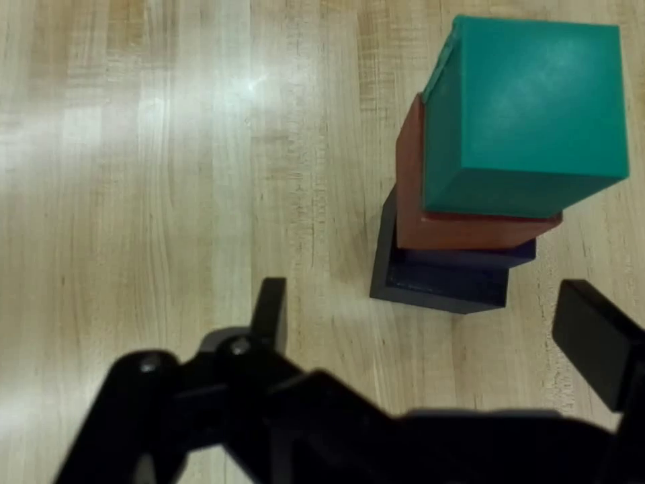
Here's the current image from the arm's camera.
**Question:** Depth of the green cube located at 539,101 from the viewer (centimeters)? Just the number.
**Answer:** 13.1

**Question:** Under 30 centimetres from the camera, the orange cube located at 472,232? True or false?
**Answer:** True

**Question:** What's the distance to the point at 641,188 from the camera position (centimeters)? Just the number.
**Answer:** 35.3

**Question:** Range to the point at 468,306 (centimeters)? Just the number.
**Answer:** 28.0

